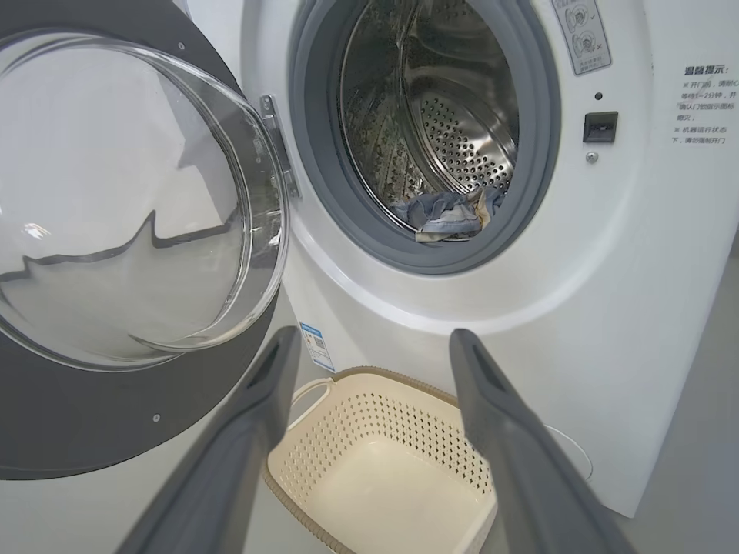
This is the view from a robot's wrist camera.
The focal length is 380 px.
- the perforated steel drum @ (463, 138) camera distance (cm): 64.9
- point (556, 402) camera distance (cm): 40.0
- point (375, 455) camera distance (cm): 58.4
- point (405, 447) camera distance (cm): 57.2
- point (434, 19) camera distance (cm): 55.0
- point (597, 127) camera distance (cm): 27.4
